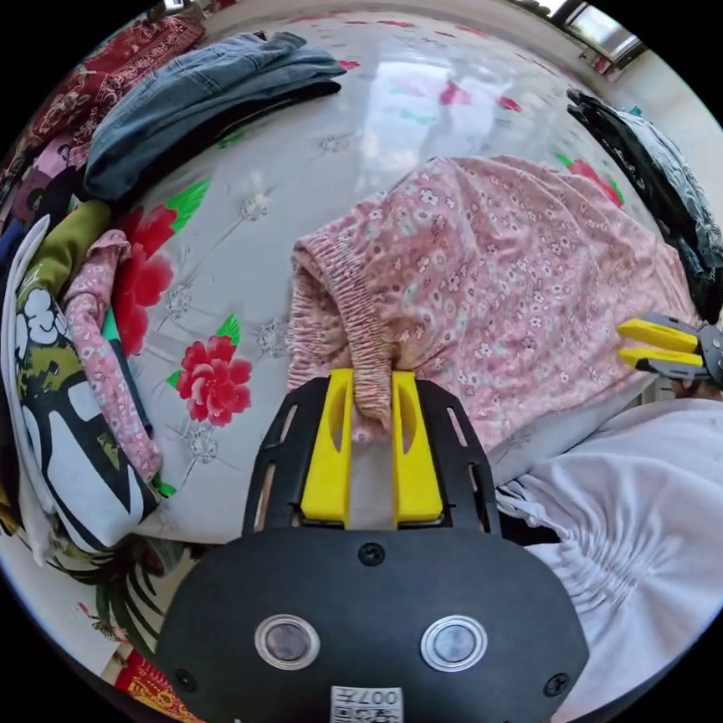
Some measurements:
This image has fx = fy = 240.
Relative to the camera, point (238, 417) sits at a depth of 15.4 centimetres.
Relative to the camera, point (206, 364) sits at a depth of 15.7 centimetres.
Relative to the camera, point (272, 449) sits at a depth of 7.6 centimetres.
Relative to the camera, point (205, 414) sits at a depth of 15.3 centimetres.
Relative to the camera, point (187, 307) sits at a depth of 15.9 centimetres.
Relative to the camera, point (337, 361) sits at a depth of 14.9 centimetres.
